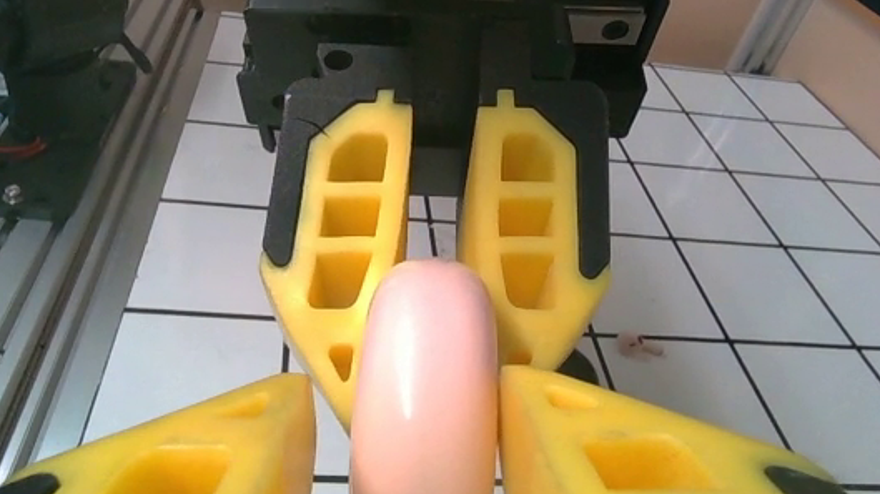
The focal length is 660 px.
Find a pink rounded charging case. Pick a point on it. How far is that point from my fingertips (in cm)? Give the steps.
Where the fingertips would meet: pixel (403, 405), depth ≈ 9.3 cm
Pink rounded charging case: pixel (425, 405), depth ≈ 8.2 cm
Ahead = object depth - fingertip depth = 8.2 - 9.3 = -1.1 cm
Right of the fingertips ≈ 0.2 cm
Down from the fingertips ≈ -0.4 cm
Distance = sqrt(ahead^2 + right^2 + down^2) = sqrt((-1.1)^2 + 0.2^2 + (-0.4)^2) = 1.2 cm
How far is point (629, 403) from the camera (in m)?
0.077
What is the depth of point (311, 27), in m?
0.148
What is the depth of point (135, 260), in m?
0.425
